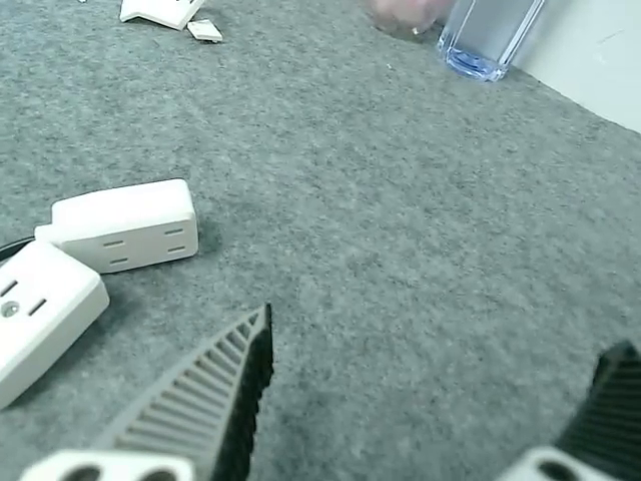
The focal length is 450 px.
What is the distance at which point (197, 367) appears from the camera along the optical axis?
0.10m

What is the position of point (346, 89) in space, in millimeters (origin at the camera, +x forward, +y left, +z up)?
(308, -18, 103)

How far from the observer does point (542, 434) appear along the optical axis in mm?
177

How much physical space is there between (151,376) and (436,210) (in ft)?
0.54

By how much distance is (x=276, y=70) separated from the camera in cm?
30.3

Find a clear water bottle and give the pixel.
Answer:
[491, 34]

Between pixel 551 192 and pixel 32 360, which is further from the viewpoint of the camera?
pixel 551 192

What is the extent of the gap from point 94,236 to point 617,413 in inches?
6.23

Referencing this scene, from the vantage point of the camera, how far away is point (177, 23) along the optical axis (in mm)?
302

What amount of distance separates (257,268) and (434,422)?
9.4 cm

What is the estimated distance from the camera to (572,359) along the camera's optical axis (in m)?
0.20

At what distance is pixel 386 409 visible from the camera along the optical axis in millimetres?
169

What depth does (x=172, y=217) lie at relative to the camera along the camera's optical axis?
0.553 feet

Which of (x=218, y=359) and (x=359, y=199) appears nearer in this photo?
(x=218, y=359)

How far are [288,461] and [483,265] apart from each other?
0.445 ft

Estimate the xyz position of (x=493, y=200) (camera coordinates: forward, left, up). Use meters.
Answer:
(0.265, -0.102, 0.024)

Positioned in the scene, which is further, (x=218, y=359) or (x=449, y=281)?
(x=449, y=281)

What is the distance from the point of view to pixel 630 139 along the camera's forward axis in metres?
0.35
